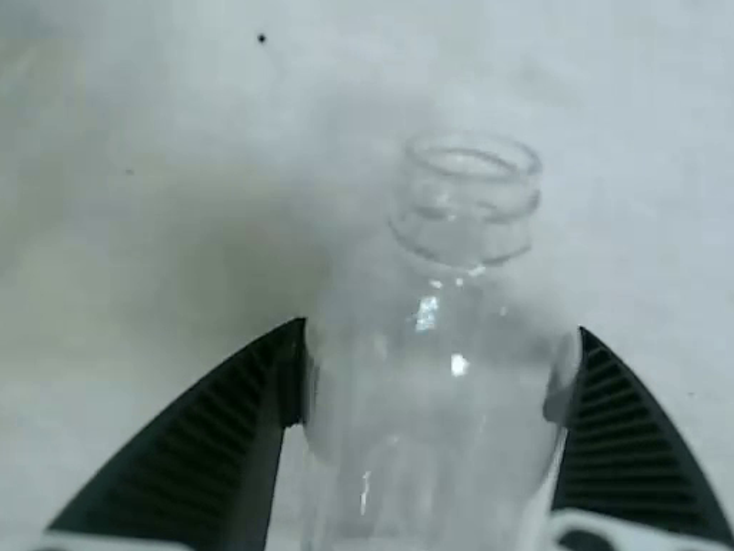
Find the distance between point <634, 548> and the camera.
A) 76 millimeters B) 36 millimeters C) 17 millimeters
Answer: A)
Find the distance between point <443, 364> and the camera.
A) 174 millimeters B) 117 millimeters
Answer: B)
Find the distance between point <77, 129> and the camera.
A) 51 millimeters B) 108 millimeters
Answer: B)
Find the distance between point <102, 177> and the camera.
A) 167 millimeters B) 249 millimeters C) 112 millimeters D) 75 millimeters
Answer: C)
